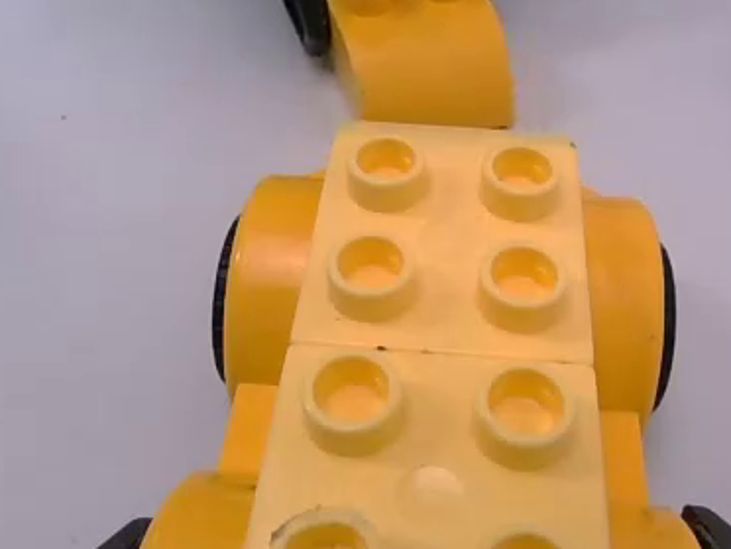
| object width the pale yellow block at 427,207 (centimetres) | 3.0 |
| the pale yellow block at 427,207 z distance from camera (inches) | 3.5 |
